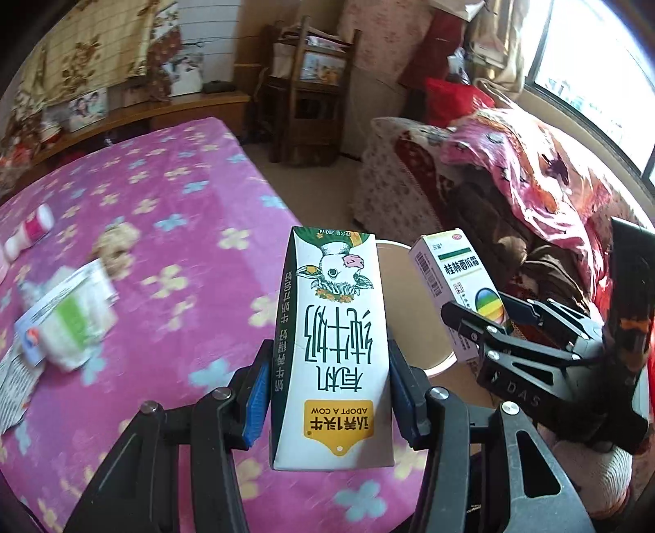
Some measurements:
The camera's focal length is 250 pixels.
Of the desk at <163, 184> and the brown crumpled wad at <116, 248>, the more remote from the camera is the desk.
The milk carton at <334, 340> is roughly 47 millimetres across.
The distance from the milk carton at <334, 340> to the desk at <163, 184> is 396 millimetres.
